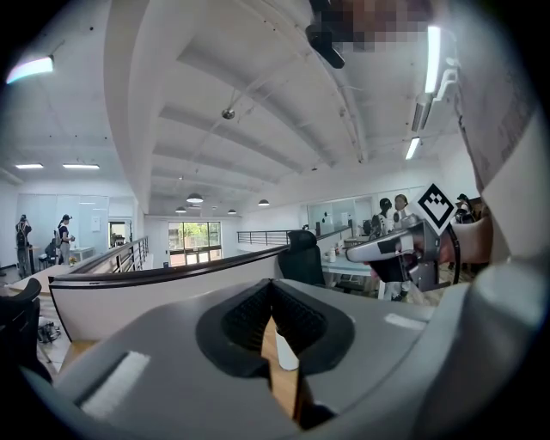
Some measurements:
deeper object, point (375,225) vs point (363,131) - Point (363,131).
line length point (375,225) to point (363,131) - 9.1 ft.
camera-to-point (341,267) distance - 3.8 ft.
deeper object, point (295,241) vs point (328,261) - Point (328,261).
point (185,128) distance from viewpoint - 8.2 ft.
